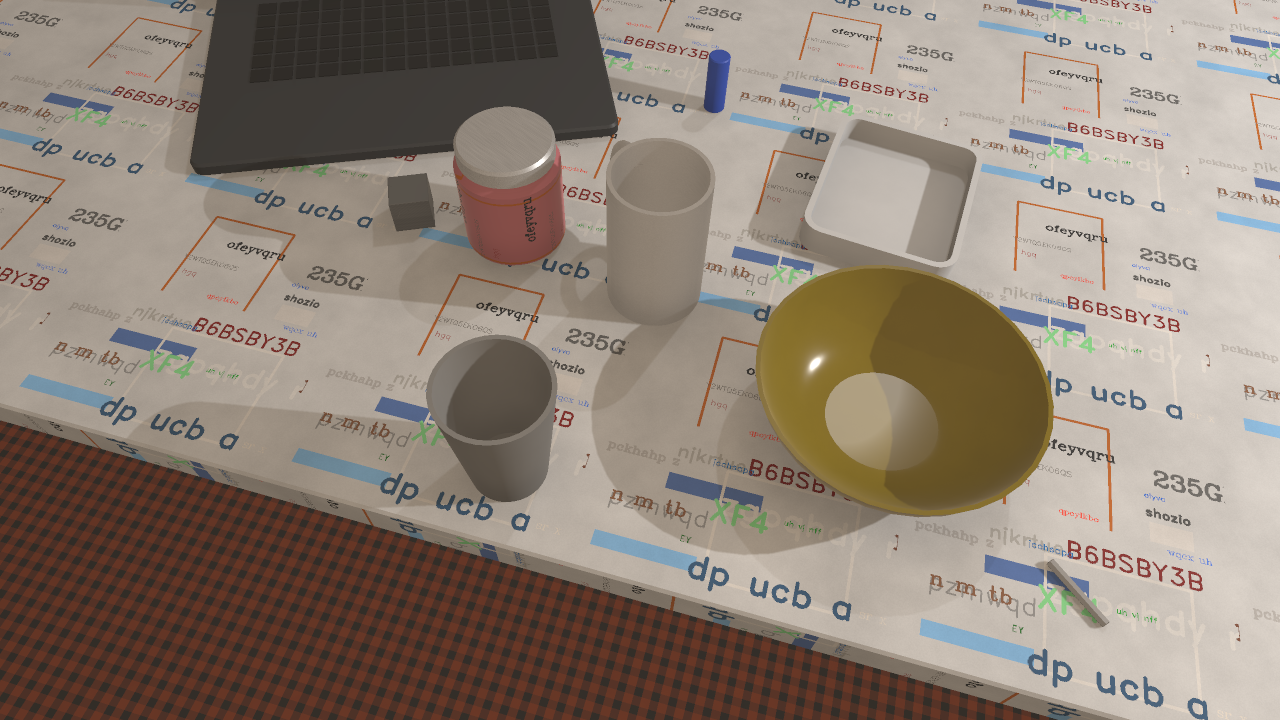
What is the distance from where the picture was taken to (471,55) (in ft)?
2.504

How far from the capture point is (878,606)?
509 mm

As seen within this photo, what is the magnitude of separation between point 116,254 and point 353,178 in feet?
0.591

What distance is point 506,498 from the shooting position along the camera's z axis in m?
0.534

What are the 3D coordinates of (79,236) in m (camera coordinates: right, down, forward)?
(-0.422, -0.093, 0.652)

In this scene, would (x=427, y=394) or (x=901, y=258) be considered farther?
(x=901, y=258)

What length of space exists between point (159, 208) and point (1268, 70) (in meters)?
0.972

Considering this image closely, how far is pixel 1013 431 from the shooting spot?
1.779ft

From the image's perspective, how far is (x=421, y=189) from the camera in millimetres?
648

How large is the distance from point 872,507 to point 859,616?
0.068 metres

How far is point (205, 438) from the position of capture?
56.0 centimetres

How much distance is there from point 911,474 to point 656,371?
180mm

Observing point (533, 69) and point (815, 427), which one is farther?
point (533, 69)

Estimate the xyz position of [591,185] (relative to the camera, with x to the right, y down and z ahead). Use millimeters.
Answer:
(-39, -140, 695)

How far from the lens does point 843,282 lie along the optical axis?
585mm

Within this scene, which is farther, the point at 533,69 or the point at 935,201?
the point at 533,69

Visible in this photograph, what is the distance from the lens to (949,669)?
49.0 cm

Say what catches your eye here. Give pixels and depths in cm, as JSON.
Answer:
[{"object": "jar", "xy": [510, 185], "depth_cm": 57.6}, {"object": "bowl", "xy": [904, 391], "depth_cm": 58.9}]
